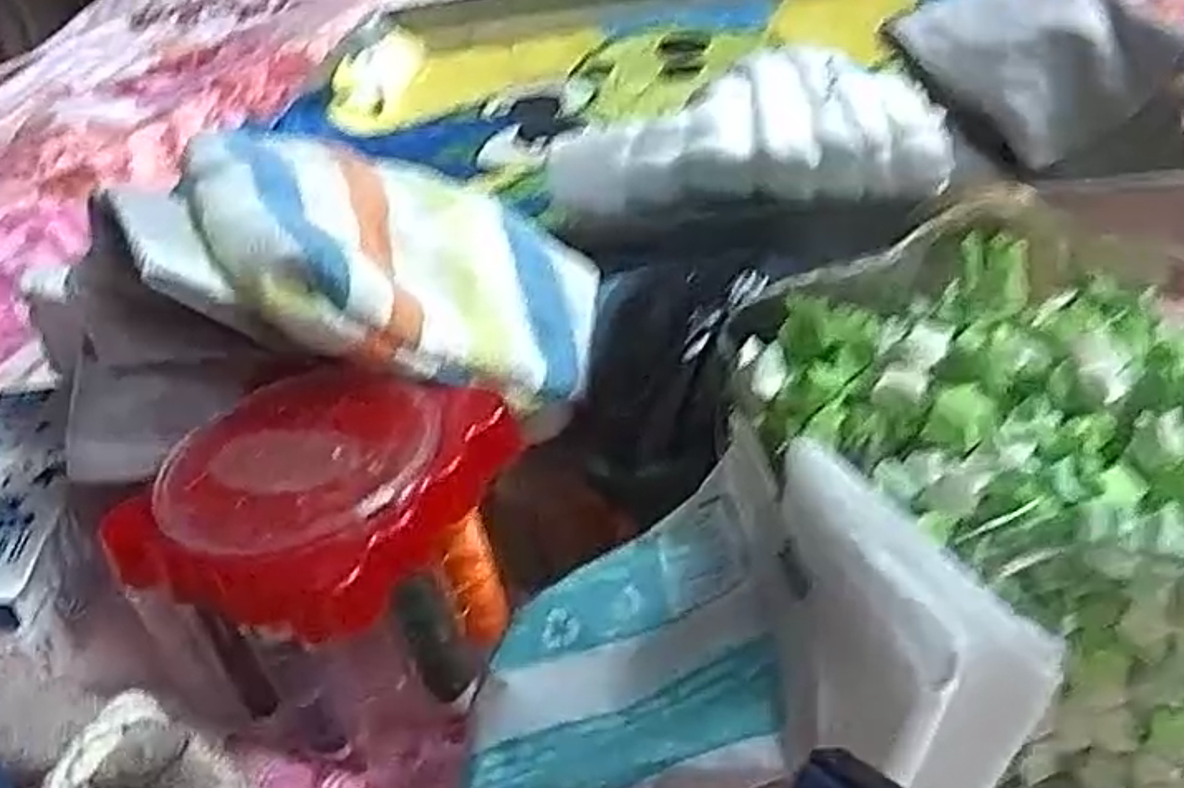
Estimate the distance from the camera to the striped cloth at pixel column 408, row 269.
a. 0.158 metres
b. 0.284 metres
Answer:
b
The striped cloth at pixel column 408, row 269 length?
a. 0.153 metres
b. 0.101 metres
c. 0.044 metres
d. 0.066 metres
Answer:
b
